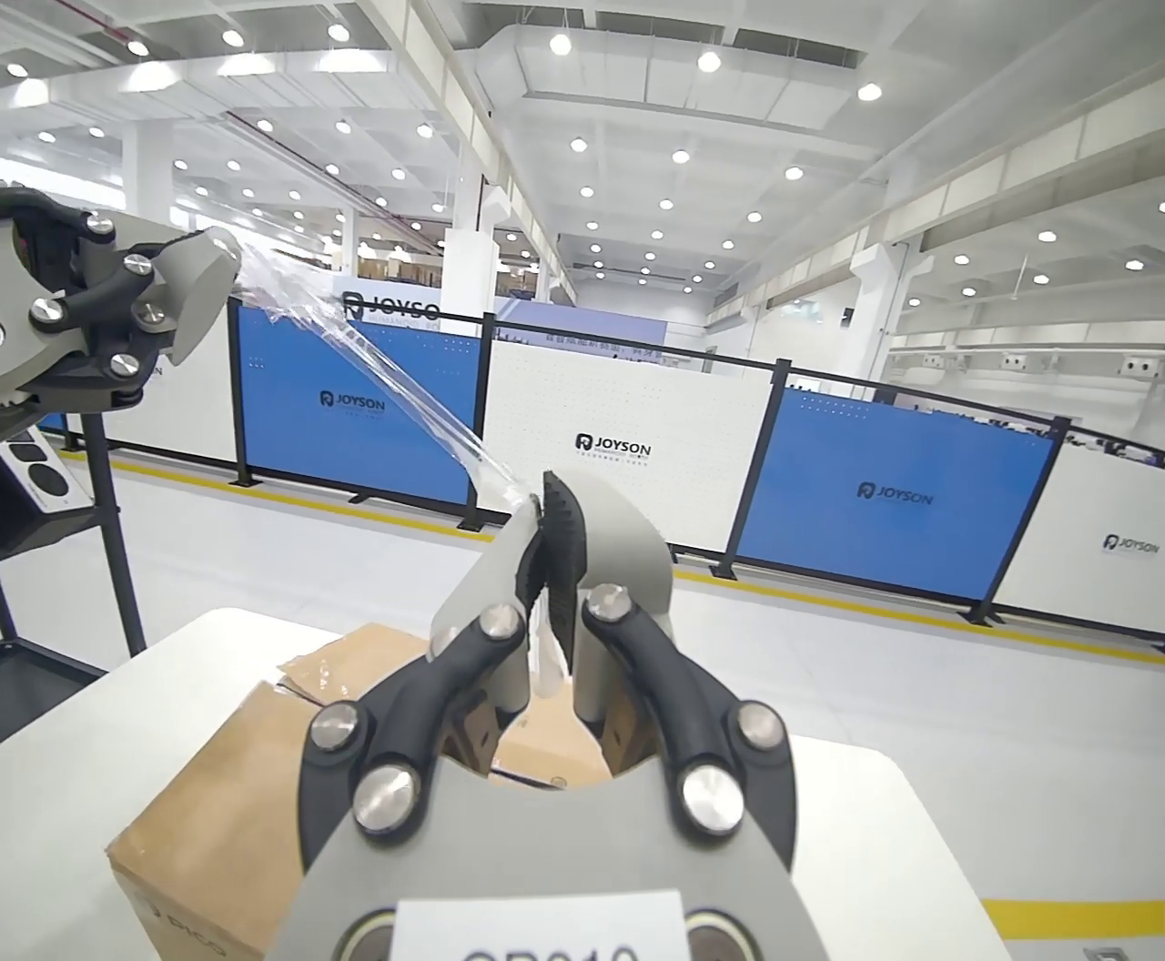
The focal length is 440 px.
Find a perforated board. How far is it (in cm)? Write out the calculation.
Location: (548, 401)
Edges: (485, 424), (747, 468)
Apparent size = √((747 − 485)² + (468 − 424)²) = 266 px
Physical size ≈ 143.1 cm
Depth = focal length × physical size / apparent size = 440 × 143.1 / 266 = 236.7 cm
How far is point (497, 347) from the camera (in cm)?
231.5
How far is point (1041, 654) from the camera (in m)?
1.92
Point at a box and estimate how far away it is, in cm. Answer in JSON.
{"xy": [207, 869], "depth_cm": 20.9}
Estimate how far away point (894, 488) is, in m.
2.23
